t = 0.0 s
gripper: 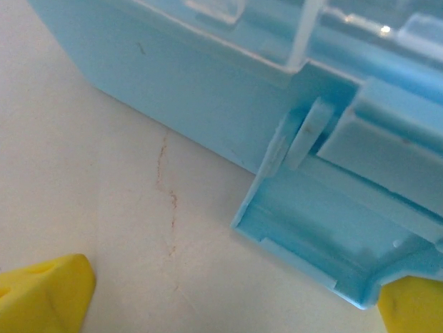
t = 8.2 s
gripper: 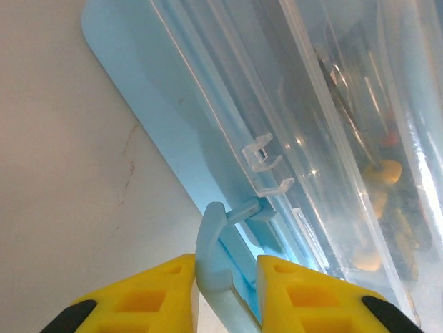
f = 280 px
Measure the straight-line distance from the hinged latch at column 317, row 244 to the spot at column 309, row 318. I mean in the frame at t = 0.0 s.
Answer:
~2.3cm
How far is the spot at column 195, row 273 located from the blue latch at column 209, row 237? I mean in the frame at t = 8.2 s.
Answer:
~1.6cm
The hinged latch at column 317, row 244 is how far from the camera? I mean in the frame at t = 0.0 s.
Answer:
~9.5cm
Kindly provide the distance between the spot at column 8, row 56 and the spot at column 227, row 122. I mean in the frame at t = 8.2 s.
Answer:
~9.6cm
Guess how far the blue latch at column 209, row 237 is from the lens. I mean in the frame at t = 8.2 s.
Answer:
~9.7cm
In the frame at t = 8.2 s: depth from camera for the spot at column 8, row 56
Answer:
~11.4cm
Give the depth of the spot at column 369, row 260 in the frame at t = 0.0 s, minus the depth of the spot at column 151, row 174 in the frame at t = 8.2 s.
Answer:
-6.3cm
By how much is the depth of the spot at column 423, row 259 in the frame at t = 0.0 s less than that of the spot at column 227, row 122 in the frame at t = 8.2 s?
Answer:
2.3cm
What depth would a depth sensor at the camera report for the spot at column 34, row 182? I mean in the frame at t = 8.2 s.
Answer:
~11.7cm
